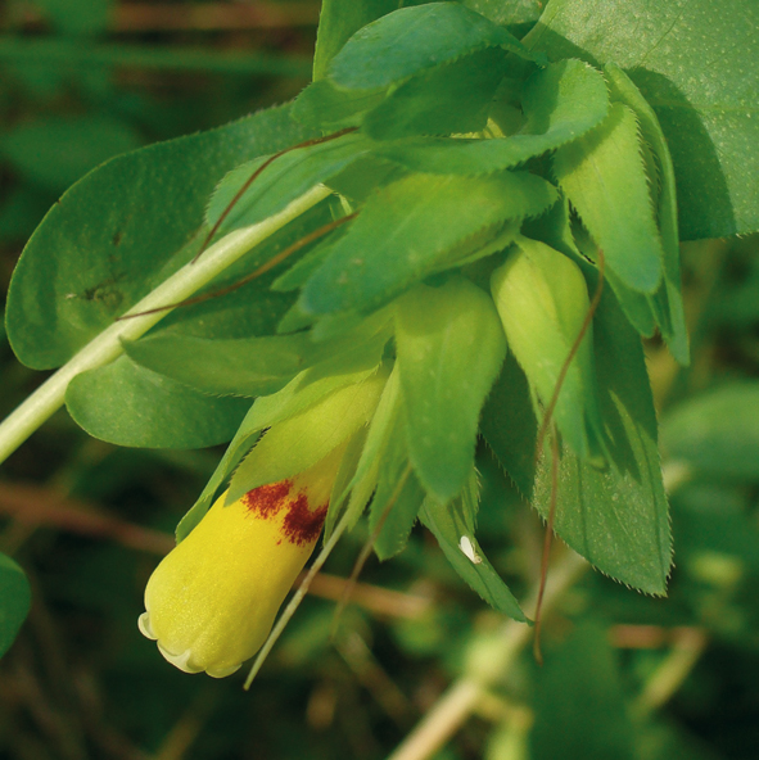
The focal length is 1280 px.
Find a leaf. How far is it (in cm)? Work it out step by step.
Pixel: (125, 235)
Endpoints: (9, 338), (287, 107)
Apparent size = √((287 − 9)² + (338 − 107)²) = 361 px
Physical size ≈ 2.9 cm
Distance = focal length × physical size / apparent size = 1280 × 2.9 / 361 = 10.3 cm
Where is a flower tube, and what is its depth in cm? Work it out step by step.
Pixel: (236, 571)
Endpoints: (167, 659), (342, 446)
Apparent size = √((342 − 167)² + (659 − 446)²) = 276 px
Physical size ≈ 1.9 cm
Distance = focal length × physical size / apparent size = 1280 × 1.9 / 276 = 8.8 cm
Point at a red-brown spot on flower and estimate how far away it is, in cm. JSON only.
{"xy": [303, 521], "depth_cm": 8.8}
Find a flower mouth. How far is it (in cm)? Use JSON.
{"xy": [184, 655], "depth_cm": 8.6}
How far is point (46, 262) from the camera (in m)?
0.102
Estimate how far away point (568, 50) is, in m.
0.090
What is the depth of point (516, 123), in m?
0.091
